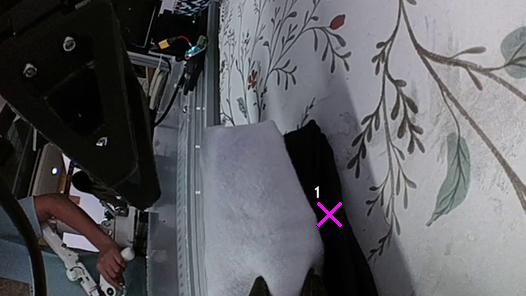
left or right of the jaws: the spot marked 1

right

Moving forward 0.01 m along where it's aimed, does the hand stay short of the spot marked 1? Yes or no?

yes

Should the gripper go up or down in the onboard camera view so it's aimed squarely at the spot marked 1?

up

